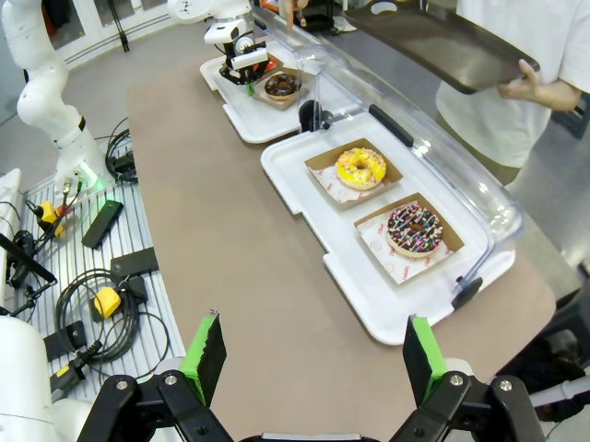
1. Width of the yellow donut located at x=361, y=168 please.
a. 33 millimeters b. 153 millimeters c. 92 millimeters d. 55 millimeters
c. 92 millimeters
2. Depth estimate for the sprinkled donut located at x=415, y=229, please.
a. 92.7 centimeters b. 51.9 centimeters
b. 51.9 centimeters
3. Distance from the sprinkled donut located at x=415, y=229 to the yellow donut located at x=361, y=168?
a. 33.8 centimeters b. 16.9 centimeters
b. 16.9 centimeters
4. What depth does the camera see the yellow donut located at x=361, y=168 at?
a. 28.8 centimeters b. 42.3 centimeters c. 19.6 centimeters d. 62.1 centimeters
d. 62.1 centimeters
